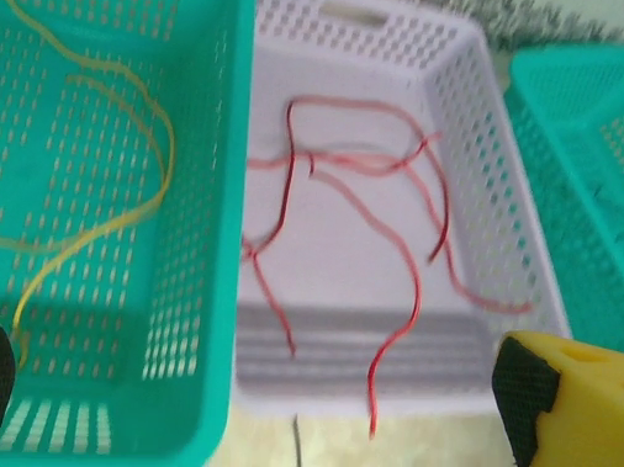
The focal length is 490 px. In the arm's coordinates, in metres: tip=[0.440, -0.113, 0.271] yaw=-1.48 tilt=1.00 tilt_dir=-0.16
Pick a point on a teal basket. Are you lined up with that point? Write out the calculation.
Teal basket: pixel (27, 155)
Spot straight below the gripper: (112, 407)
Gap right in the picture ~ -0.081 m
Gap up in the picture ~ 0.163 m
Picture right, in the arm's axes = (cos(yaw), sin(yaw)) = (cos(-1.48), sin(-1.48)) = (0.091, -0.996)
Picture up, in the arm's axes = (-sin(yaw), cos(yaw)) = (0.996, 0.091)
Move = gap right * picture right + gap up * picture up = -0.081 * (0.091, -0.996) + 0.163 * (0.996, 0.091) = (0.155, 0.096) m
New position = tip + move = (0.440, -0.113) + (0.155, 0.096) = (0.595, -0.017) m
Distance to move = sqrt(0.155**2 + 0.096**2) = 0.182 m
Lined up (within 0.02 m)? 0.182 >= 0.02, so no
